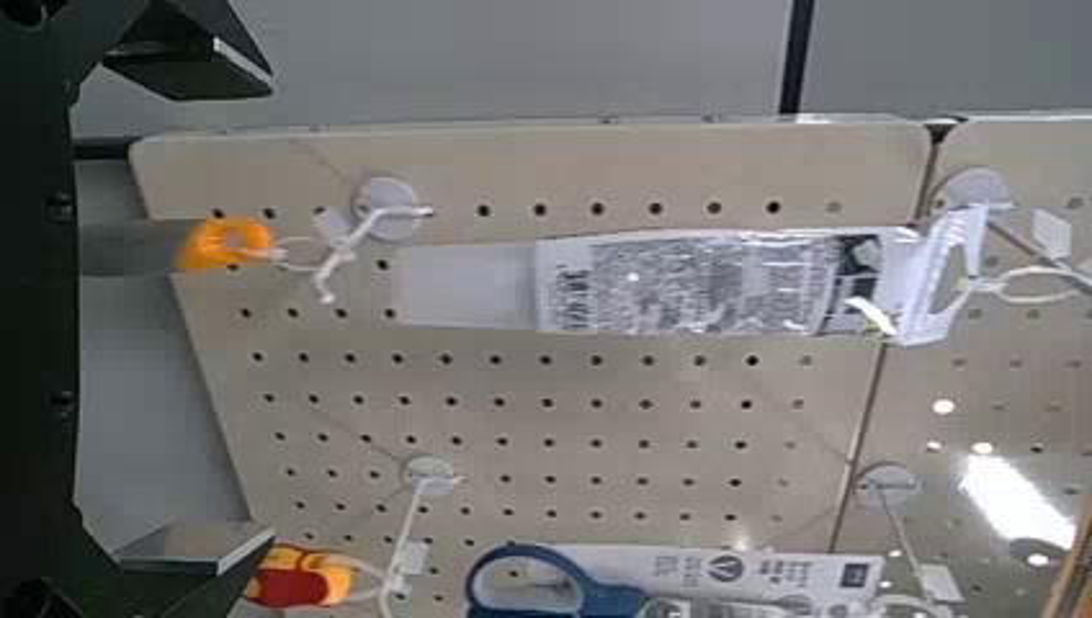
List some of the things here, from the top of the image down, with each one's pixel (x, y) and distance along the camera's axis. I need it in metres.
white pegboard hook: [982, 186]; 0.261 m
white pegboard hook: [387, 209]; 0.281 m
orange handled tool: [171, 245]; 0.227 m
clear plastic package: [858, 281]; 0.185 m
beige pegboard: [1016, 379]; 0.305 m
beige pegboard: [691, 441]; 0.337 m
white pegboard hook: [423, 475]; 0.358 m
white pegboard hook: [884, 487]; 0.340 m
orange handled tool: [289, 575]; 0.286 m

